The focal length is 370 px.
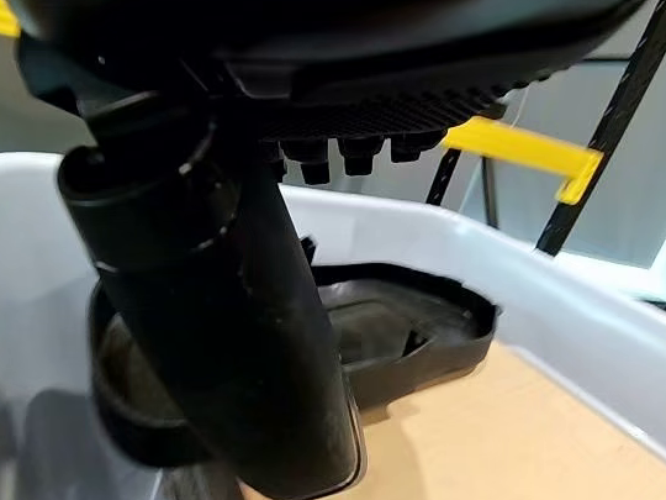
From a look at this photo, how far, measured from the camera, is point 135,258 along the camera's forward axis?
0.191 ft

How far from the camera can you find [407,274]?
0.338 metres

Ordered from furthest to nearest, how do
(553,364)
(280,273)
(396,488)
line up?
(553,364) > (396,488) > (280,273)

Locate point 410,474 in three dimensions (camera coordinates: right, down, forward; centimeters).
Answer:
(3.9, 11.4, 18.4)

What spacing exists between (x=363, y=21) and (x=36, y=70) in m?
0.048

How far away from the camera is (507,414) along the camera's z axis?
0.239 m

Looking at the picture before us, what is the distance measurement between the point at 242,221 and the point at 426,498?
0.178 m

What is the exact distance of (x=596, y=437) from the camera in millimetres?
233

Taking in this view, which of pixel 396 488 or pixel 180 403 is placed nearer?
pixel 180 403

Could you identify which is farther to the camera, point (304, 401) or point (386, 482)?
point (386, 482)

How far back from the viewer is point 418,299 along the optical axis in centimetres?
32.8

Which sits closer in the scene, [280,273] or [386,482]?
[280,273]

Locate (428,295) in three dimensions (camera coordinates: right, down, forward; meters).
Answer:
(0.085, 0.041, 0.334)

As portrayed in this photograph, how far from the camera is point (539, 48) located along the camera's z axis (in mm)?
49

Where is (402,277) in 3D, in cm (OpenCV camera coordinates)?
(6.3, 2.5, 33.9)

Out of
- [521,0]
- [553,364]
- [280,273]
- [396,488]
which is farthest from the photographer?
[553,364]

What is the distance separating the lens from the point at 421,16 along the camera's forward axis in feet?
0.154

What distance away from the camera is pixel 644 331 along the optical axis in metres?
0.249

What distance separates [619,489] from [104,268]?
0.273 m

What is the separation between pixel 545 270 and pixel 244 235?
31.2cm

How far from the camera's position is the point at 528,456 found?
21.1 centimetres
